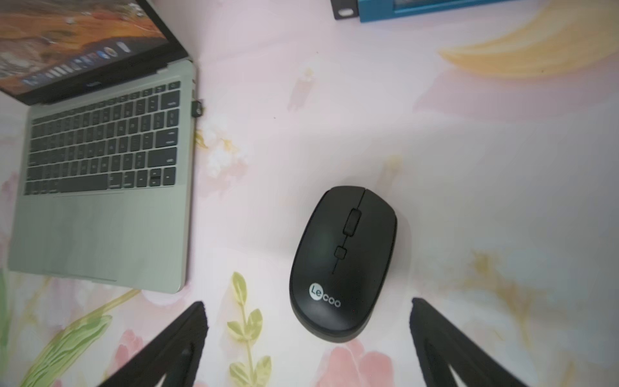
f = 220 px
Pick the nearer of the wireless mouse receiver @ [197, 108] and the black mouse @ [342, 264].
The black mouse is closer.
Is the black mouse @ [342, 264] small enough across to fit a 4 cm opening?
No.
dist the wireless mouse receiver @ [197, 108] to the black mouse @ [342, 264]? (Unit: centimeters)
Roughly 19.1 cm in a straight line.
